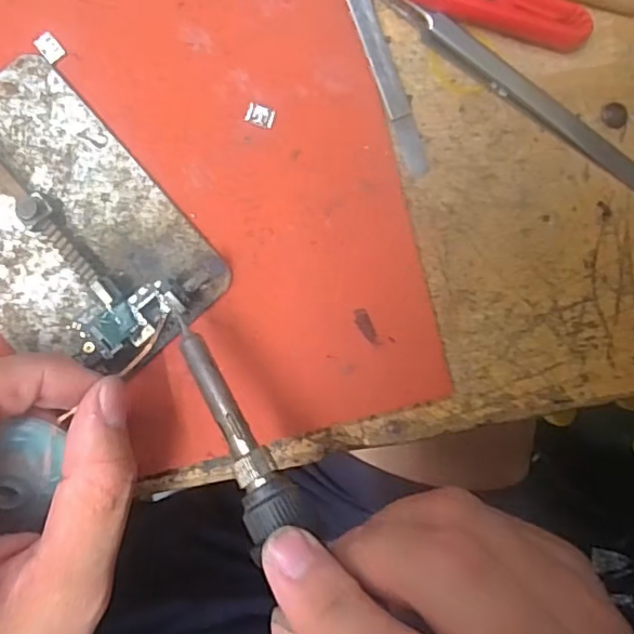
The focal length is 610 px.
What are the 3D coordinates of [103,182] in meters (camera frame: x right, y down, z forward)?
(-0.081, -0.051, 0.220)

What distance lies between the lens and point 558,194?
0.259 meters

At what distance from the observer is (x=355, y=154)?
23.9cm

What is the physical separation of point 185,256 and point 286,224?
0.041 meters

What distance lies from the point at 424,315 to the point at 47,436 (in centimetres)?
14.6

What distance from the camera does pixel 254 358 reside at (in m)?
0.238

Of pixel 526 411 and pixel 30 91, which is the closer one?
pixel 30 91

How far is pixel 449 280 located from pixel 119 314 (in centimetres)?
13.2

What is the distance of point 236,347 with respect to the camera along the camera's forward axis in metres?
0.236

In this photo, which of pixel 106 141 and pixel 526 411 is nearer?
pixel 106 141

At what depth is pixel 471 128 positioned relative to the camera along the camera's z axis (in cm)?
25.2

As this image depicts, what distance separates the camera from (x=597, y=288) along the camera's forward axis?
264 mm

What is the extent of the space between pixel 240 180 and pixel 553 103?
0.135m

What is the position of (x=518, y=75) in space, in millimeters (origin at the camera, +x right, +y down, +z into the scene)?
(83, -101, 251)

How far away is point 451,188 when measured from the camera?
0.253 metres

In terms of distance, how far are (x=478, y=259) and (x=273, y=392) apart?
3.96 inches

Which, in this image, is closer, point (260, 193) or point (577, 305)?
point (260, 193)

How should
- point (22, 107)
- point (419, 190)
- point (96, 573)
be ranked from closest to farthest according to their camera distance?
1. point (96, 573)
2. point (22, 107)
3. point (419, 190)

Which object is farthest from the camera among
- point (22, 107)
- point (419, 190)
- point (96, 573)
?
point (419, 190)

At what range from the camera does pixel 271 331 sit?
0.238m

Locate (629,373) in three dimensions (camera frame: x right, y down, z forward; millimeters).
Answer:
(129, 22, 269)

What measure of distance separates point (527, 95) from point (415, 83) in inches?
1.85

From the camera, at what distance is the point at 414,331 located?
24.8cm
